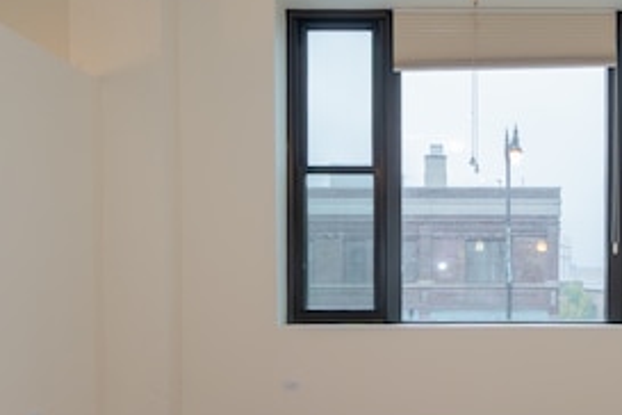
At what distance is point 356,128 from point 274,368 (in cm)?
170

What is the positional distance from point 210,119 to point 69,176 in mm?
875

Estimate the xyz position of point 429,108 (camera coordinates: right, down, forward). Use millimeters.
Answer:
(860, -695, 4091)

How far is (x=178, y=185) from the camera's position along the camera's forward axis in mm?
4153

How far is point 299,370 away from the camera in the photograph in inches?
154

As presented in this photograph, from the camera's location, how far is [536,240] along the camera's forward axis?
3905 mm

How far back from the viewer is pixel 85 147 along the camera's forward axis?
13.0 feet

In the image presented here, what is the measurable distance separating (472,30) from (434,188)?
1099mm

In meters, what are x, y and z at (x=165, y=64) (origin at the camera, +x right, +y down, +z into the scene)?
(-0.83, -0.88, 4.04)

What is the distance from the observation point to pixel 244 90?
4089 millimetres

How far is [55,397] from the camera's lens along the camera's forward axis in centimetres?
361

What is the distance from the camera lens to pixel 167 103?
4.05 metres

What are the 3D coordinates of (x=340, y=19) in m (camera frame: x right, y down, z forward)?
(0.26, -1.30, 4.24)

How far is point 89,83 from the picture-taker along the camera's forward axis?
158 inches

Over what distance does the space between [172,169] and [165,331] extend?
102cm

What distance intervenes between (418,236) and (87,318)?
208 centimetres

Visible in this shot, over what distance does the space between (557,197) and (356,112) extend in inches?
60.3

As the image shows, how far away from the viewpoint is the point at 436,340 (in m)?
3.72
